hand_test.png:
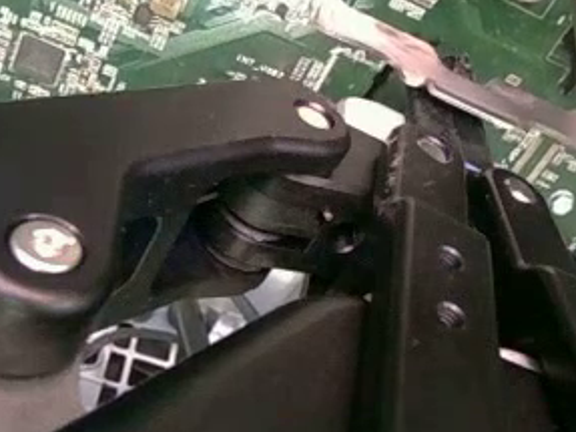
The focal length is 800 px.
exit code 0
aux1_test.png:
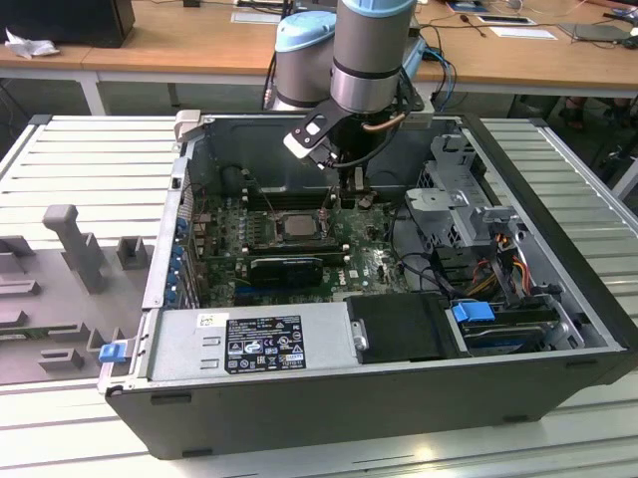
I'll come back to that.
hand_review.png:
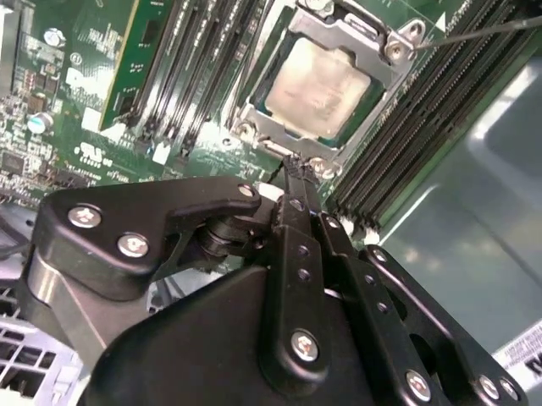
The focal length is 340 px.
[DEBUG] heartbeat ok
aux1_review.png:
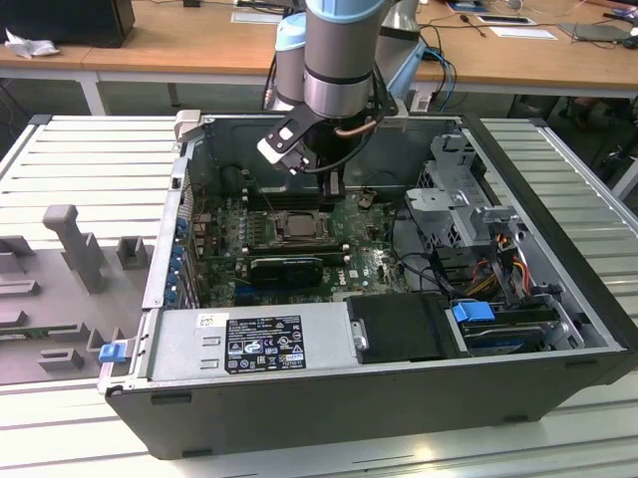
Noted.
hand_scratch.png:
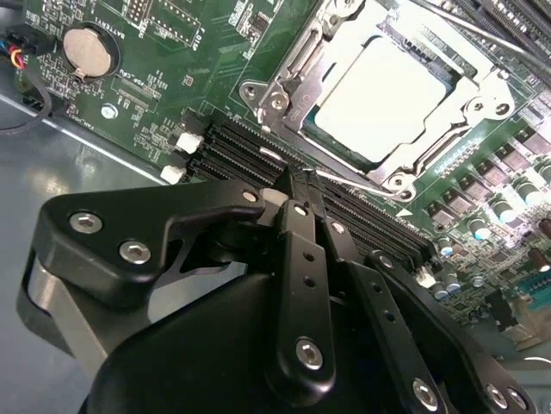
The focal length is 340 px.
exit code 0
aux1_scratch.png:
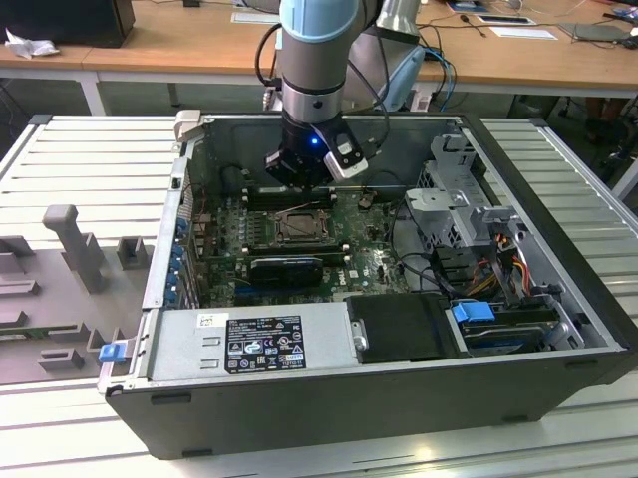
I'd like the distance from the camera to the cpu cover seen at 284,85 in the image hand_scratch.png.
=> about 5.7 inches
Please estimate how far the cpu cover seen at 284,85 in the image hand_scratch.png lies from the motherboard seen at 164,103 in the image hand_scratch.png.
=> about 2.3 inches
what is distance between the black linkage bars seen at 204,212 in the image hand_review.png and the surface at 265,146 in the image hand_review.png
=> about 3.7 inches
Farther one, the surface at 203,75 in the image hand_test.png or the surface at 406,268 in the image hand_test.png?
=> the surface at 203,75 in the image hand_test.png
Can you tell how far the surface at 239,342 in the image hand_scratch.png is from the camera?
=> about 2.6 inches
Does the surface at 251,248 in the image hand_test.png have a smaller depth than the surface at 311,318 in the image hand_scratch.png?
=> no
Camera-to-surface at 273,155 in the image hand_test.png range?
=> about 4.1 inches
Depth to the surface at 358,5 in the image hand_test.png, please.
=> about 7.5 inches
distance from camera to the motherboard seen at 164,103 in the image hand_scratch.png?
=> about 6.3 inches
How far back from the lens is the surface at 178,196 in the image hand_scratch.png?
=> about 3.7 inches
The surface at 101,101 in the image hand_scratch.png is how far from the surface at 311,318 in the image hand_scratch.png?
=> about 5.8 inches
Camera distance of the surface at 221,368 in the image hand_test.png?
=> about 2.9 inches
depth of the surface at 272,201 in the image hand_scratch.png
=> about 4.9 inches
